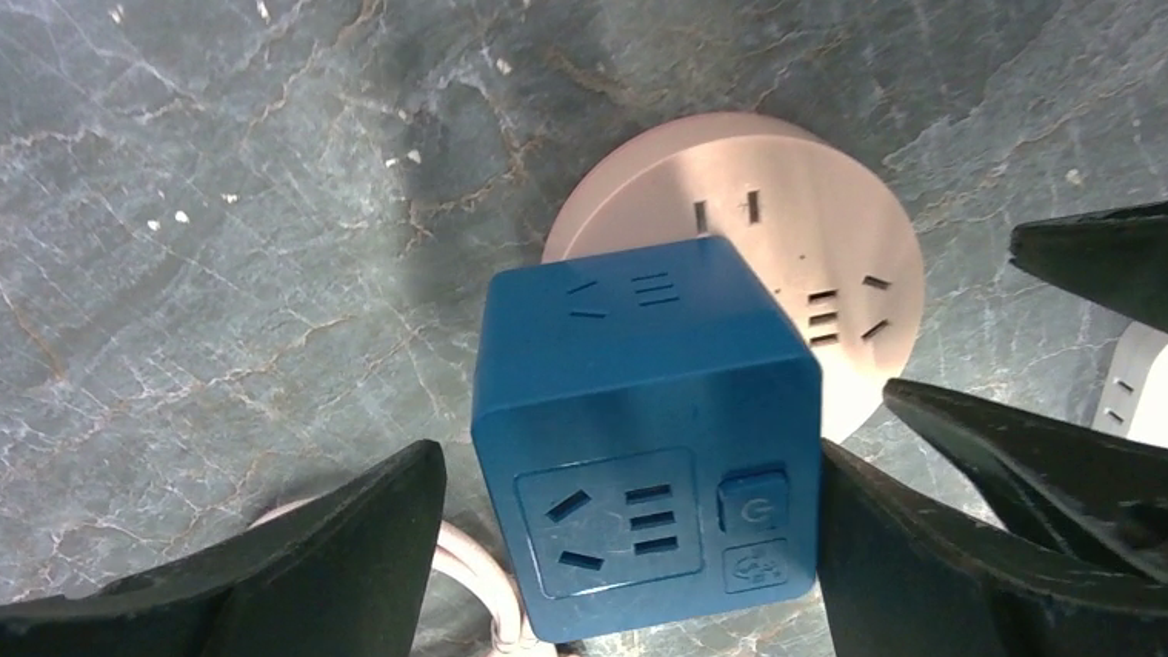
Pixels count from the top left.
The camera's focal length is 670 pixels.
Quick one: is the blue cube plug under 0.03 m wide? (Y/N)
N.
